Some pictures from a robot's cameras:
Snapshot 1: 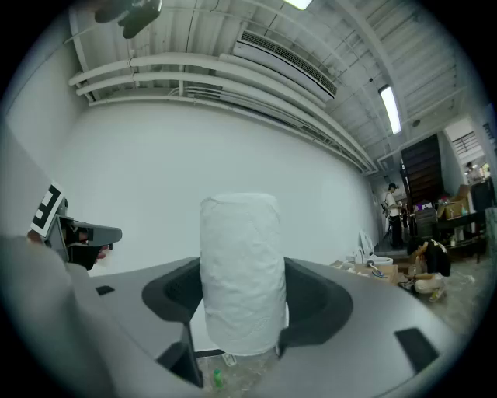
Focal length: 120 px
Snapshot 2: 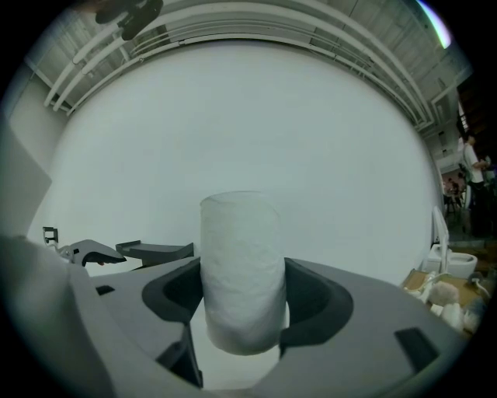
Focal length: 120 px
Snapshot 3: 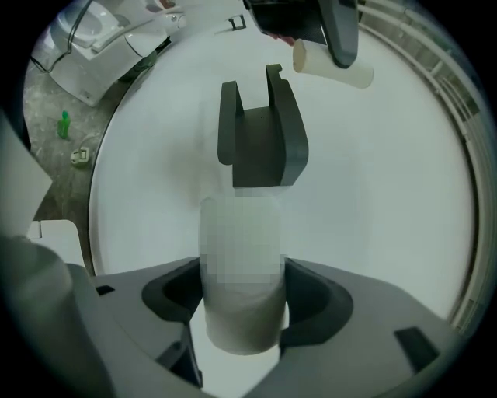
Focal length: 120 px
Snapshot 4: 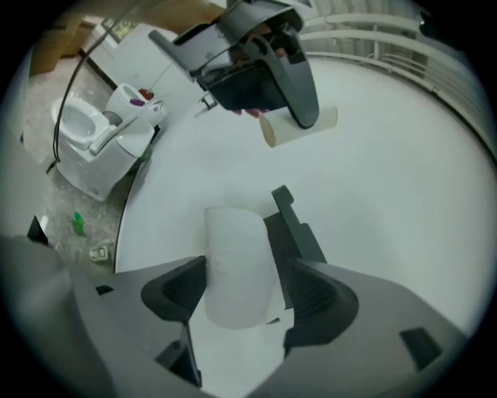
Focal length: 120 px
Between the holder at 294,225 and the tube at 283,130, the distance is 4 in.
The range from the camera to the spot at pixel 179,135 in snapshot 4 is 30 in.
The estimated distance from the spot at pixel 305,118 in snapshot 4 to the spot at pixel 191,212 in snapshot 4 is 14 in.
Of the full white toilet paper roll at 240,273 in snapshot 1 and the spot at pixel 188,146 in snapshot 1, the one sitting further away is the spot at pixel 188,146 in snapshot 1.
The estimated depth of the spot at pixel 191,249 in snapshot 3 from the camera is 8 in.
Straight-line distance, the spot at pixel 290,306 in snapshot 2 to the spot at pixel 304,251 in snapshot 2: 10 in.
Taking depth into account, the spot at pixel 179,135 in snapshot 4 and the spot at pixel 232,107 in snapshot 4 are 35 in apart.
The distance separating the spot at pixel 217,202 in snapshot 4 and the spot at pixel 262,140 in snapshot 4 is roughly 9 in.
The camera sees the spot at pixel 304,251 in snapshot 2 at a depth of 11 in.
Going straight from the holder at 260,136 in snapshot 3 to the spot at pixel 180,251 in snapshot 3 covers 11 in.
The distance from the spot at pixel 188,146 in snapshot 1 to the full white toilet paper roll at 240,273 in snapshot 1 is 44 in.
